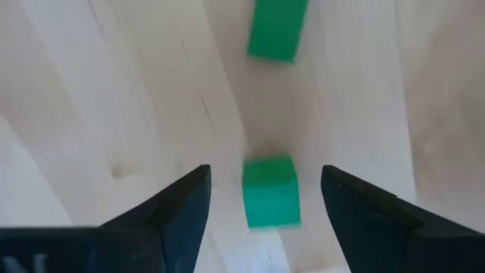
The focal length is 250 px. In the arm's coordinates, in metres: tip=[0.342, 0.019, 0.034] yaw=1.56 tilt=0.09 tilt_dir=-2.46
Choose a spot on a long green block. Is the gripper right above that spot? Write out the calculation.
Long green block: at (276, 29)
Going straight down, the gripper lands at: (262, 142)
Error right in the picture ≈ 0.005 m
Error up in the picture ≈ 0.064 m
Picture right, in the arm's axes = (cos(yaw), sin(yaw)) = (cos(1.56), sin(1.56)) = (0.011, 1.000)
Picture up, in the arm's axes = (-sin(yaw), cos(yaw)) = (-1.000, 0.011)
Move = error right * picture right + error up * picture up = 0.005 * (0.011, 1.000) + 0.064 * (-1.000, 0.011) = (-0.064, 0.006) m
New position = tip + move = (0.342, 0.019) + (-0.064, 0.006) = (0.278, 0.025) m
Length of the move = sqrt((-0.064)^2 + 0.006^2) = 0.064 m
Lined up (within 0.02 m)? 0.064 >= 0.02, so no
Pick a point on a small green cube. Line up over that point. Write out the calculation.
Small green cube: at (270, 191)
Going straight down, the gripper lands at: (262, 142)
Error right in the picture ≈ 0.003 m
Error up in the picture ≈ -0.014 m
Picture right, in the arm's axes = (cos(yaw), sin(yaw)) = (cos(1.56), sin(1.56)) = (0.011, 1.000)
Picture up, in the arm's axes = (-sin(yaw), cos(yaw)) = (-1.000, 0.011)
Move = error right * picture right + error up * picture up = 0.003 * (0.011, 1.000) + (-0.014) * (-1.000, 0.011) = (0.014, 0.003) m
New position = tip + move = (0.342, 0.019) + (0.014, 0.003) = (0.356, 0.022) m
Length of the move = sqrt(0.014^2 + 0.003^2) = 0.014 m
Lined up before moving (within 0.02 m)? 0.014 < 0.02, so yes
